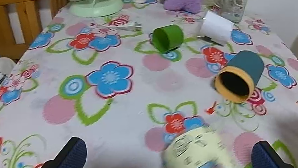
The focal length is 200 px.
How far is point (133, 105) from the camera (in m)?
0.30
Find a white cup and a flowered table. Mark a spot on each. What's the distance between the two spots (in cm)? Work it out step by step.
White cup: at (215, 27), depth ≈ 43.7 cm
Flowered table: at (114, 111), depth ≈ 28.5 cm
Difference in the image plane ≈ 25.4 cm
Depth difference = 43.7 − 28.5 = 15.2 cm
Total distance = √(difference in the image plane² + depth difference²) = √(25.4² + 15.2²) = 29.6 cm
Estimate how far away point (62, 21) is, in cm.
48.8
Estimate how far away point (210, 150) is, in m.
0.18
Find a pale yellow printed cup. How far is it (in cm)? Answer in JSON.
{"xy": [199, 163], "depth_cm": 17.0}
